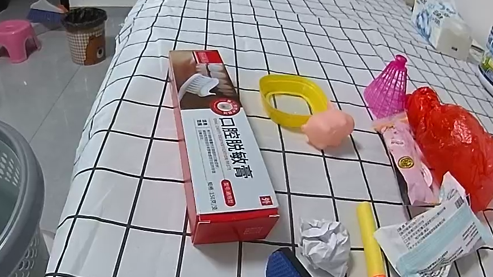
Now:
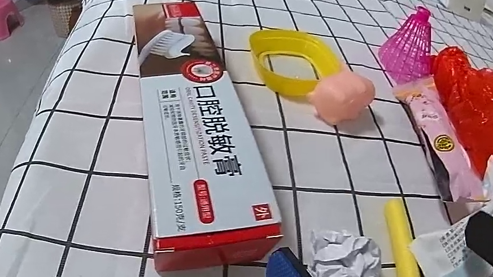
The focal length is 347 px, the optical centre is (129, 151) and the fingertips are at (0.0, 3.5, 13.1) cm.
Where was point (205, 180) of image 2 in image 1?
[228, 180]
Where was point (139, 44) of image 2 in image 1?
[177, 84]
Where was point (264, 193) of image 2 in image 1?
[267, 190]
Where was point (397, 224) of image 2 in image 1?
[365, 220]
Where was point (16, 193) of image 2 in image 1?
[85, 190]
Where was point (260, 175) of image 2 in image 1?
[266, 181]
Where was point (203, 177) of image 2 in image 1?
[227, 178]
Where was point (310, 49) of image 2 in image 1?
[307, 90]
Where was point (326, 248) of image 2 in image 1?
[310, 229]
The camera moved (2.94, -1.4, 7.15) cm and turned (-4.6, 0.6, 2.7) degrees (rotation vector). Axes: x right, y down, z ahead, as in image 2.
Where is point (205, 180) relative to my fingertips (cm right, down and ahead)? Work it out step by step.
Match in image 1: (228, 180)
Lens distortion: small
Corrected for the turn = (228, 180) rotated by (4.6, -0.6, -2.7) degrees = (224, 147)
Shift in y = 147 - 180 = -33 px
Pixels from centre = 147 - 151 = -4 px
Depth = (focal length * move down - pixels from centre * move ahead) / shift = (347 * (-1.4) - (-4) * 7.15) / (-33) = (-485.8 - (-28.6)) / (-33) = -457.2 / (-33) = 13.9 cm
Right of the camera = (x - centre x) * depth / focal length = (205 - 129) * 13.9 / 347 = 3.0 cm
Down from the camera = (y - centre y) * depth / focal length = (180 - 151) * 13.9 / 347 = 1.2 cm
Offset = (right, down, depth) - fingertips = (3.0, 1.2, 13.9) - (0.0, 3.5, 13.1) = (3.0, -2.3, 0.8) cm
Is that point where the fingertips would close? no
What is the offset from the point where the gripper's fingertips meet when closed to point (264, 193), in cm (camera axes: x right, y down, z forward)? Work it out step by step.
Match in image 1: (267, 190)
Lens distortion: small
Corrected for the turn = (267, 190) rotated by (4.6, -0.6, -2.7) degrees = (263, 156)
Shift in y = 156 - 193 = -37 px
Pixels from centre = 156 - 151 = 5 px
Depth = (focal length * move down - pixels from centre * move ahead) / shift = (347 * (-1.4) - 5 * 7.15) / (-37) = (-485.8 - 35.75) / (-37) = -521.55 / (-37) = 14.1 cm
Right of the camera ≈ 5.8 cm
Down from the camera ≈ 1.8 cm
Offset = (right, down, depth) - fingertips = (5.8, 1.8, 14.1) - (0.0, 3.5, 13.1) = (5.8, -1.7, 1.0) cm
Is that point where the fingertips would close? no
